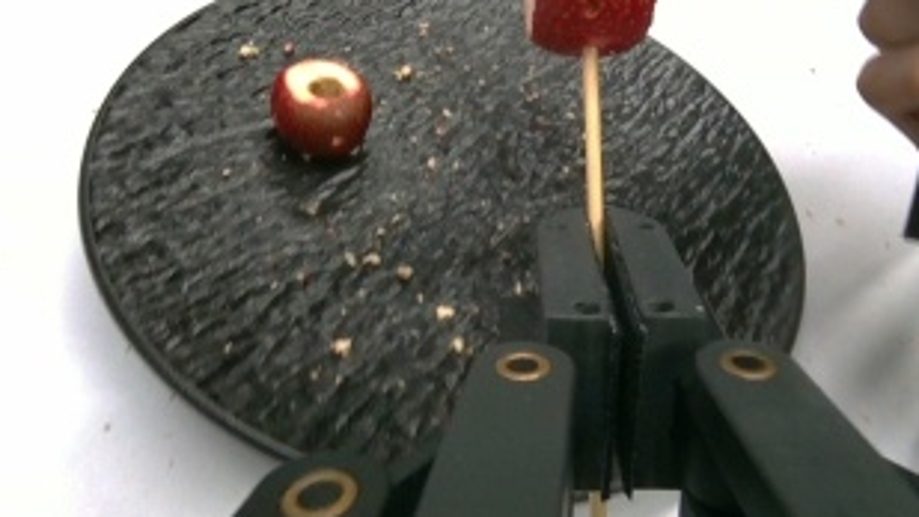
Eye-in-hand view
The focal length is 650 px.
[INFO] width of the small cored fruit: 2.8 centimeters
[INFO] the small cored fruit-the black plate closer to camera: the black plate
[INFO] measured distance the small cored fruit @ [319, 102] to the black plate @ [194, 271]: 5.9 centimeters
